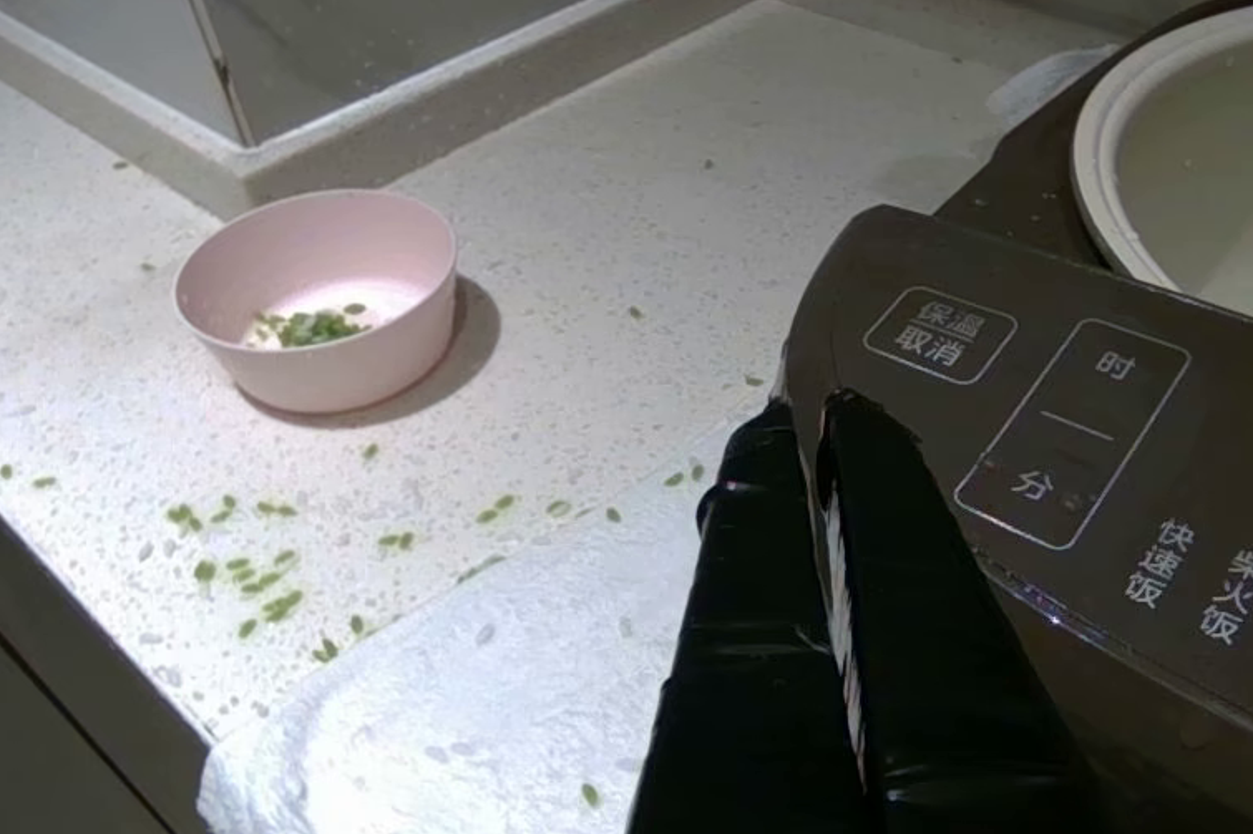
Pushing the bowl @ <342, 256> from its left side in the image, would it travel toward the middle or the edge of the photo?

the middle

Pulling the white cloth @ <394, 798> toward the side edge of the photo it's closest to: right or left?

left

